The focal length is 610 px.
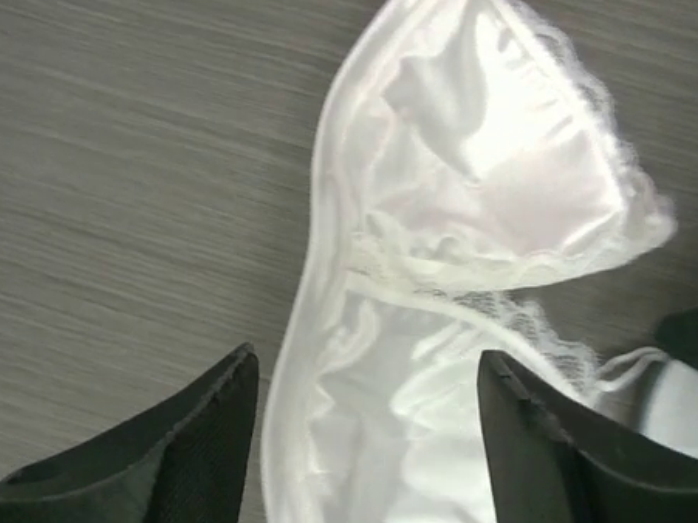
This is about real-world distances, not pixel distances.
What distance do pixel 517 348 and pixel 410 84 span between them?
4.82 inches

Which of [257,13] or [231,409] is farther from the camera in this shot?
[257,13]

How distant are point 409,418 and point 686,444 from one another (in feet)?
0.41

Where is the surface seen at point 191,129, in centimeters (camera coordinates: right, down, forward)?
(-7.7, -6.5, 30.6)

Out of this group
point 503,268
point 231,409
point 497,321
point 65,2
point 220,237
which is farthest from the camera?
point 65,2

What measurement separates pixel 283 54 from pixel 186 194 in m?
0.08

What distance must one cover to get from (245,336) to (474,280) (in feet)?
0.38

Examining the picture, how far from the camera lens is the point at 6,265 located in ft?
1.00

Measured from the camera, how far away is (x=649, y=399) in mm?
255

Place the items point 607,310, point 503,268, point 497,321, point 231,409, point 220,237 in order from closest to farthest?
point 231,409, point 503,268, point 497,321, point 607,310, point 220,237

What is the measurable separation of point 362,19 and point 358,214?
134mm

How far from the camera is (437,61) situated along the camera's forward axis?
26.5cm

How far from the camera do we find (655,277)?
277mm

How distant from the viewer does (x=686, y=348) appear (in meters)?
0.20

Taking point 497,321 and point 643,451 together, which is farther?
point 497,321

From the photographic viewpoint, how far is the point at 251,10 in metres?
0.31

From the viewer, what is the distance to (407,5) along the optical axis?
10.37 inches

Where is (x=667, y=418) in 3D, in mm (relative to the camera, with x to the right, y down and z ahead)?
(139, 69, 254)

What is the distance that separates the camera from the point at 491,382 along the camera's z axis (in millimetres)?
119

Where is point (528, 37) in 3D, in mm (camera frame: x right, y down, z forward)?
(81, -101, 273)

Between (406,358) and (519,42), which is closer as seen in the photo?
(406,358)

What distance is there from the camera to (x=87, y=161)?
30.8 centimetres

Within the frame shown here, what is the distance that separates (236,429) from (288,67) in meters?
0.23
